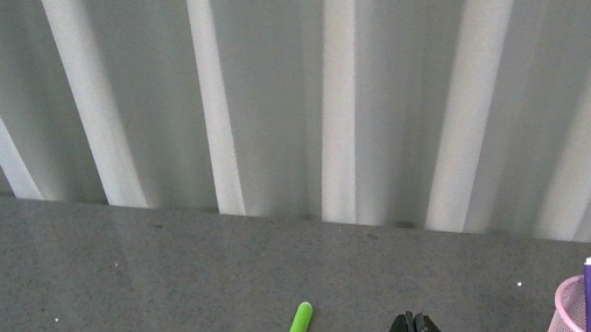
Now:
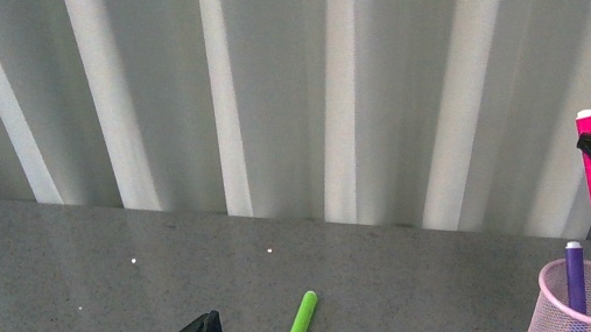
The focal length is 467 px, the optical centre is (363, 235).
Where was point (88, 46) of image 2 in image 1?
[62, 31]
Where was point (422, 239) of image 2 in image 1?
[425, 242]
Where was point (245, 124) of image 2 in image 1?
[236, 118]
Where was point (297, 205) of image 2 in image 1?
[293, 203]
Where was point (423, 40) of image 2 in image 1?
[430, 28]
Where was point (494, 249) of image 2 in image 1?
[502, 254]
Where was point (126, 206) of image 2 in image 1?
[110, 203]
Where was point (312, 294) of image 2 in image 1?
[308, 305]
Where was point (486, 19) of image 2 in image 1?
[501, 6]
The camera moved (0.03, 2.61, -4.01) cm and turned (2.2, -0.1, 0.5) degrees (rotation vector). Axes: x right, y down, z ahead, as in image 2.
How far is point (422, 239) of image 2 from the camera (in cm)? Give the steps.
Same point in image 1: (425, 242)
Lens distortion: small
Corrected for the turn = (425, 242) rotated by (-2.2, 0.1, -0.5) degrees = (426, 259)
Disparity in y = 259 - 239 = 20 px
Pixels from centre = 259 - 235 = 24 px
Depth = (focal length * move down - pixels from centre * move ahead) / disparity = (467 * 2.61 - 24 * (-4.01)) / 20 = (1218.87 - (-96.24)) / 20 = 1315.11 / 20 = 65.8 cm
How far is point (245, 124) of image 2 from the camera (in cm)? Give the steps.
Same point in image 1: (236, 118)
Lens distortion: small
Corrected for the turn = (236, 118) rotated by (-2.2, 0.1, -0.5) degrees = (237, 138)
Disparity in y = 138 - 124 = 14 px
Pixels from centre = 138 - 235 = -97 px
Depth = (focal length * move down - pixels from centre * move ahead) / disparity = (467 * 2.61 - (-97) * (-4.01)) / 14 = (1218.87 - 388.97) / 14 = 829.9 / 14 = 59.3 cm
